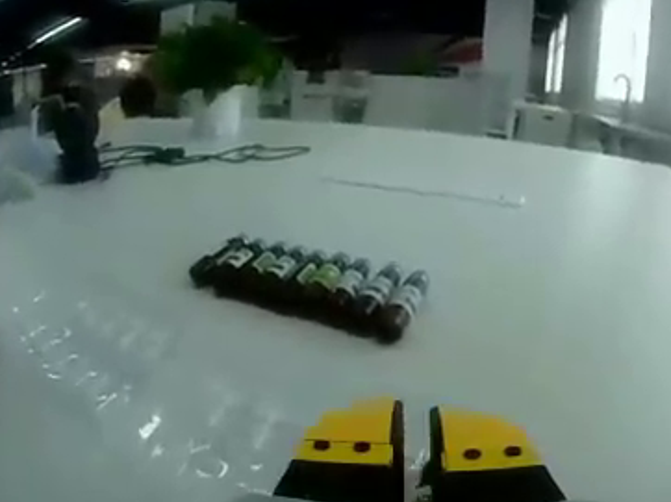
Q: Which is farther away in this picture, the white desk located at (631, 315) or the small bottle located at (416, 471)?
A: white desk
Q: Camera-to-spot at (215, 206) range? (Unit: inches)
A: 18.7
Q: How distant is the spot at (399, 117) from the white desk located at (631, 315)? (Unit: inches)
A: 54.5
Q: Need depth of the spot at (555, 225) from the camera. (Unit: inches)
A: 15.7
Q: depth of the spot at (312, 308)
(Unit: inches)
A: 10.6
Q: If I'm looking through this camera, how far away is the spot at (145, 428)? (Unit: inches)
A: 6.7
Q: how far the small bottle located at (416, 471) from the spot at (429, 58)
(Unit: inches)
A: 215.4
